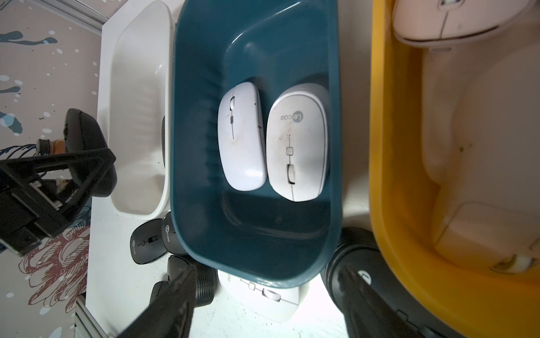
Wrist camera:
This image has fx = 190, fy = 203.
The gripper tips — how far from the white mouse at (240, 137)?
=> 12.9 centimetres.
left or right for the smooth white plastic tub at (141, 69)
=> Left.
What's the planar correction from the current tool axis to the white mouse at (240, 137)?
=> 2.9 centimetres left, 2.6 centimetres up.
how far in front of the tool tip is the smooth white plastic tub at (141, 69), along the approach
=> 28.4 centimetres.
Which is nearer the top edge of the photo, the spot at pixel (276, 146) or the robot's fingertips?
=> The spot at pixel (276, 146).
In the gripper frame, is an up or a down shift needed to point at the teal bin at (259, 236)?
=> Down.
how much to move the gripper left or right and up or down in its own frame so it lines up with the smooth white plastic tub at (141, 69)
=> 21.3 centimetres left, 8.2 centimetres up.
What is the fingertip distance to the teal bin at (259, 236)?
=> 10.1 centimetres.
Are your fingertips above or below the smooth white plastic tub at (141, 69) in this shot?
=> Below.
